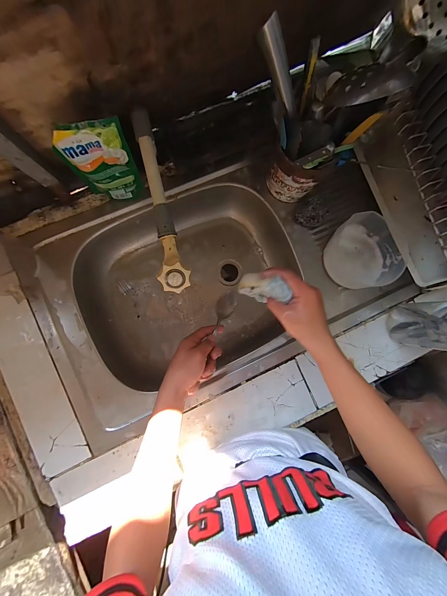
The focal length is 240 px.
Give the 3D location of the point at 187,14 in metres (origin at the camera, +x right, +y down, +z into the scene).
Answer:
(-0.050, -0.391, 0.331)

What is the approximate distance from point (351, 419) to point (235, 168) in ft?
1.71

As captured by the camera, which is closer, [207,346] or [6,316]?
[207,346]

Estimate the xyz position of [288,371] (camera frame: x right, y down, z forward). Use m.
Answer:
(0.136, 0.156, 0.505)

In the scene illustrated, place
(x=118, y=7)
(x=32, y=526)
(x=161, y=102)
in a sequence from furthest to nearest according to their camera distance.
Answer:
(x=32, y=526)
(x=161, y=102)
(x=118, y=7)

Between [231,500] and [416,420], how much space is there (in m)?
0.77

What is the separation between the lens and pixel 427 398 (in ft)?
2.51

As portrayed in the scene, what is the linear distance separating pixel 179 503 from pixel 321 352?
0.41 meters

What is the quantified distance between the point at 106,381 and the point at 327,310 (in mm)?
497

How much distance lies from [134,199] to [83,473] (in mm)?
558

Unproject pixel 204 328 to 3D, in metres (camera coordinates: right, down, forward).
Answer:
(-0.036, 0.056, 0.451)

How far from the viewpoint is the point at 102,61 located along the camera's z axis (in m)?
0.33

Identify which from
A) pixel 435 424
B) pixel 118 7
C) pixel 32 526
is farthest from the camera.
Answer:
pixel 435 424

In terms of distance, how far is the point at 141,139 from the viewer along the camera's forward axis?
1.275 ft

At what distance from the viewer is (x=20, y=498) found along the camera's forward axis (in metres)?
0.60

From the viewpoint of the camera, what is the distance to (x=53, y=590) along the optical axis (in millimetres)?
592

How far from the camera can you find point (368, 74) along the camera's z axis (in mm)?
233

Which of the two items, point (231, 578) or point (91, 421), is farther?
point (91, 421)

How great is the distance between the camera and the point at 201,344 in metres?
0.40

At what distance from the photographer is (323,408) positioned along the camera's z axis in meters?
0.50

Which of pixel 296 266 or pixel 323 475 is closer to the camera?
pixel 323 475

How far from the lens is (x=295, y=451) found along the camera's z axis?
1.269ft

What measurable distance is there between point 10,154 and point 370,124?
54.3cm
